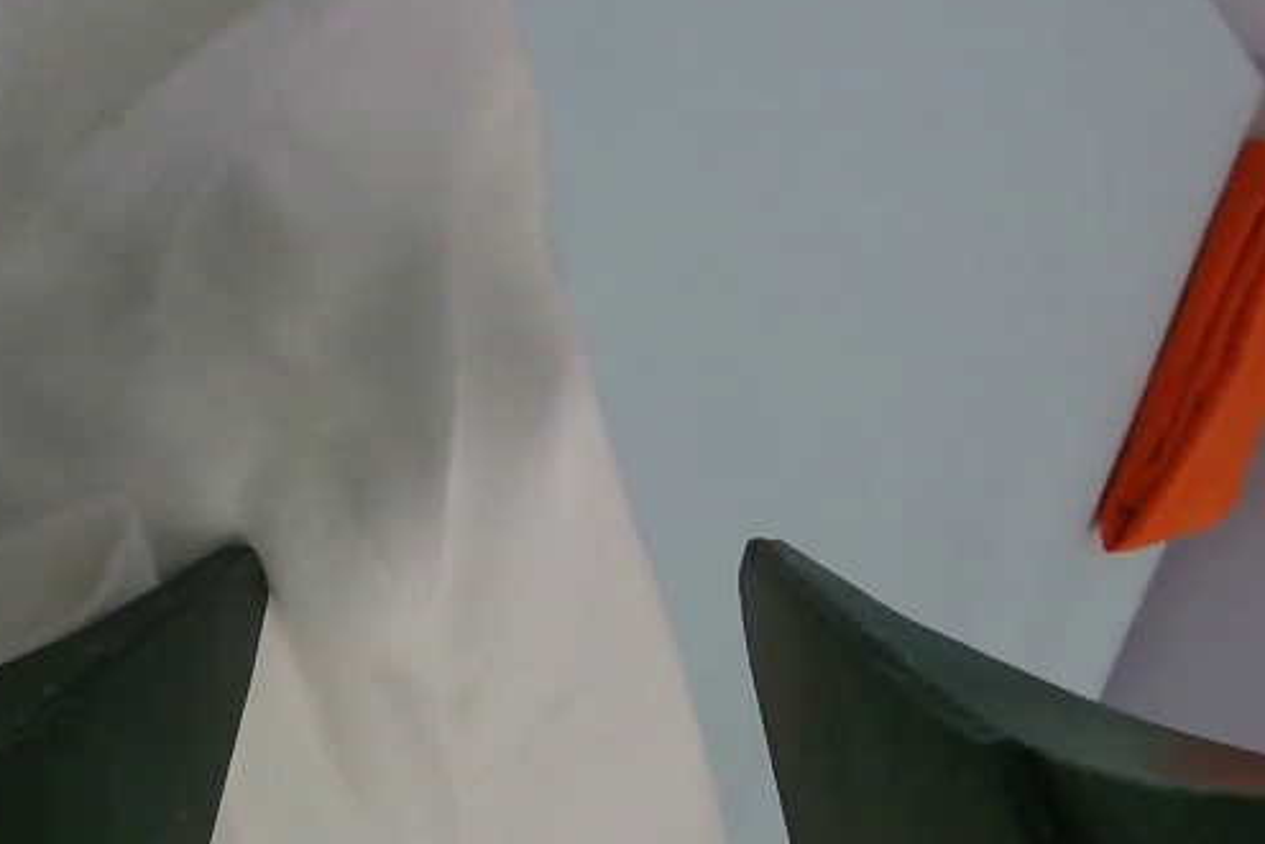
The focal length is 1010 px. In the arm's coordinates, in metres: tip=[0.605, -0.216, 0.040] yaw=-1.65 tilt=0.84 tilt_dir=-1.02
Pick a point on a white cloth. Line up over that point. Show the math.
White cloth: pixel (111, 246)
Spot straight below the gripper: (434, 511)
Gap right in the picture ≈ -0.042 m
Gap up in the picture ≈ 0.049 m
Picture right, in the arm's axes = (cos(yaw), sin(yaw)) = (cos(-1.65), sin(-1.65)) = (-0.079, -0.997)
Picture up, in the arm's axes = (-sin(yaw), cos(yaw)) = (0.997, -0.079)
Move = gap right · picture right + gap up · picture up = -0.042 · (-0.079, -0.997) + 0.049 · (0.997, -0.079) = (0.052, 0.038) m
New position = tip + move = (0.605, -0.216) + (0.052, 0.038) = (0.657, -0.178) m
Length of the move = √(0.052² + 0.038²) = 0.064 m
Lined up before the move (within 0.02 m)? 0.064 ≥ 0.02, so no
